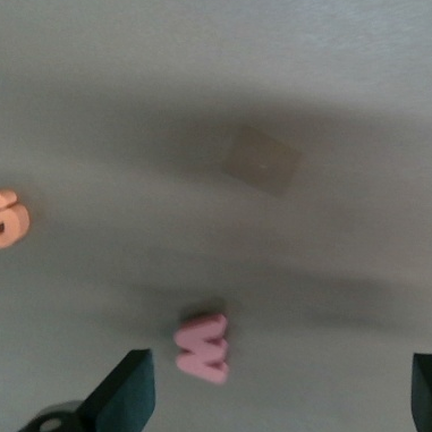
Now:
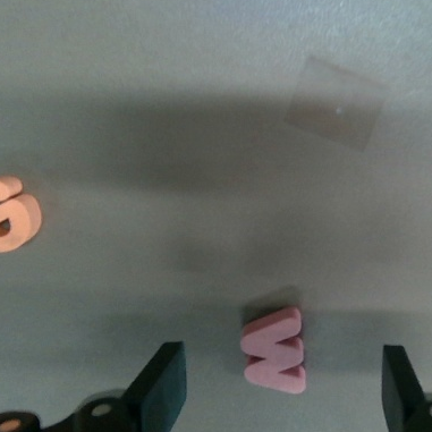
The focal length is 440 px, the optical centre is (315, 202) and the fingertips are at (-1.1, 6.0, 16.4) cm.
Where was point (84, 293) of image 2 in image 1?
[59, 284]
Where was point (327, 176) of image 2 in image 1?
[252, 214]
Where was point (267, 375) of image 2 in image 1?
[194, 366]
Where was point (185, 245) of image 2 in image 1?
[142, 250]
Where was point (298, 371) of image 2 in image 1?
[221, 366]
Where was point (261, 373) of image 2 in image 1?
[190, 363]
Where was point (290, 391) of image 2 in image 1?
[214, 381]
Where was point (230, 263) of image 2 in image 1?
[176, 270]
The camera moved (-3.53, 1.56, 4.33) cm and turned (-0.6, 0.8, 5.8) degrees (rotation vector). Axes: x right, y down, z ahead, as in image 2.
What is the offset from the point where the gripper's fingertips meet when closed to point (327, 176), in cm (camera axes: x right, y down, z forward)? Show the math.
In image 1: (252, 214)
Lens distortion: small
With the camera's turn undone = (252, 214) rotated by (0.6, -0.8, -5.8) degrees = (247, 216)
Disparity in x = 247 - 327 = -80 px
Pixels from centre = 247 - 315 = -68 px
Depth = (focal length * move right - pixels from centre * move ahead) / disparity = (440 * (-3.53) - (-68) * 4.33) / (-80) = (-1553.2 - (-294.44)) / (-80) = -1258.76 / (-80) = 15.7 cm
Right of the camera = (x - centre x) * depth / focal length = (327 - 315) * 15.7 / 440 = 0.4 cm
Down from the camera = (y - centre y) * depth / focal length = (176 - 202) * 15.7 / 440 = -0.9 cm
From the fingertips = (right, down, depth) - fingertips = (0.4, -0.9, 15.7) - (-1.1, 6.0, 16.4) = (1.5, -6.9, -0.7) cm
Between the fingers? no
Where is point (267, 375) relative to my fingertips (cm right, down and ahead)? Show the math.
In image 1: (194, 366)
Lens distortion: small
With the camera's turn undone = (194, 366) rotated by (0.6, -0.8, -5.8) degrees = (205, 373)
Disparity in x = 205 - 267 = -62 px
Pixels from centre = 205 - 315 = -110 px
Depth = (focal length * move right - pixels from centre * move ahead) / disparity = (440 * (-3.53) - (-110) * 4.33) / (-62) = (-1553.2 - (-476.3)) / (-62) = -1076.9 / (-62) = 17.4 cm
Right of the camera = (x - centre x) * depth / focal length = (267 - 315) * 17.4 / 440 = -1.9 cm
Down from the camera = (y - centre y) * depth / focal length = (375 - 202) * 17.4 / 440 = 6.8 cm
From the fingertips = (right, down, depth) - fingertips = (-1.9, 6.8, 17.4) - (-1.1, 6.0, 16.4) = (-0.8, 0.8, 1.0) cm
Between the fingers? maybe
